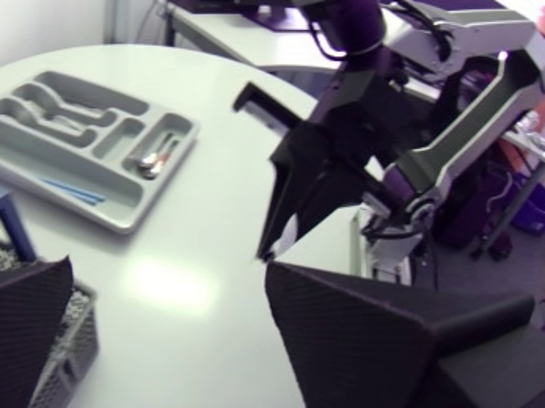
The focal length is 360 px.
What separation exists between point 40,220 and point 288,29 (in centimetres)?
125.1

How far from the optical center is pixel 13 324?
58 mm

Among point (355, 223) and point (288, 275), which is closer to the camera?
point (288, 275)

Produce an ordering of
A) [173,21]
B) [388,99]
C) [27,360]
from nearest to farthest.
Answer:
[27,360] < [388,99] < [173,21]

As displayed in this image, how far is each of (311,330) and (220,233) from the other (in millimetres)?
420

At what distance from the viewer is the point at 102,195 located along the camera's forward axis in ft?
1.53

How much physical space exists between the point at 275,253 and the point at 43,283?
188mm

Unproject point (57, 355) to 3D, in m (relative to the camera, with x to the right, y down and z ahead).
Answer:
(-0.144, 0.113, 0.203)

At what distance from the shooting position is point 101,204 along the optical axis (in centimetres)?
45.7

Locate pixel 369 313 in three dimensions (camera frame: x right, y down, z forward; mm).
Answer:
(19, 20, 64)

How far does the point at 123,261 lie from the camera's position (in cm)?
41.1

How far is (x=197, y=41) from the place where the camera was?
3.972ft

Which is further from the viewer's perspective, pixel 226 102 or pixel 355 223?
pixel 226 102

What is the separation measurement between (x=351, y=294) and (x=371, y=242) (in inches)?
18.13

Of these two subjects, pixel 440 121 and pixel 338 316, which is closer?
pixel 338 316

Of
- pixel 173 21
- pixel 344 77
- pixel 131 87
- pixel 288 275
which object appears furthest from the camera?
pixel 173 21

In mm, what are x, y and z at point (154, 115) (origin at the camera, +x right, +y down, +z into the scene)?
(-202, -155, 581)

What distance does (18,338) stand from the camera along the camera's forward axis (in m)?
0.06

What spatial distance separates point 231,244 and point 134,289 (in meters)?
0.15

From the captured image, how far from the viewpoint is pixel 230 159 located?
0.62 m

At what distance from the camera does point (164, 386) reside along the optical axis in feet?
1.06

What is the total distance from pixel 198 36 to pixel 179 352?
1.15 metres

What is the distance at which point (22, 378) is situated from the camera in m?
0.06
